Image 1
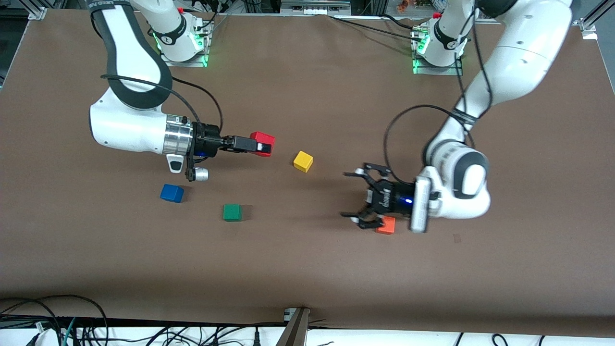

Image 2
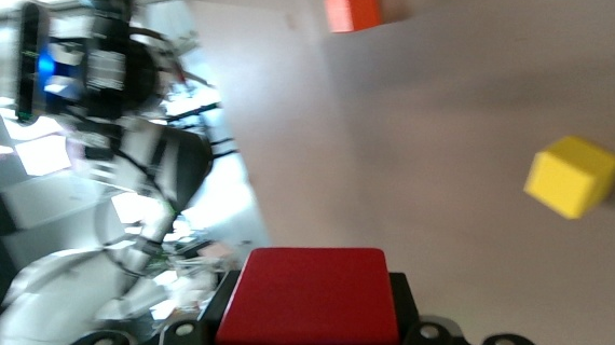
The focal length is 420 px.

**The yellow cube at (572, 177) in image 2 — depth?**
35.0 cm.

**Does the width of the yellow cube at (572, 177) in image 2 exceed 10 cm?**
No.

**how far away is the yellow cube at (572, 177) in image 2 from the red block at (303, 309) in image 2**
30.7 cm.

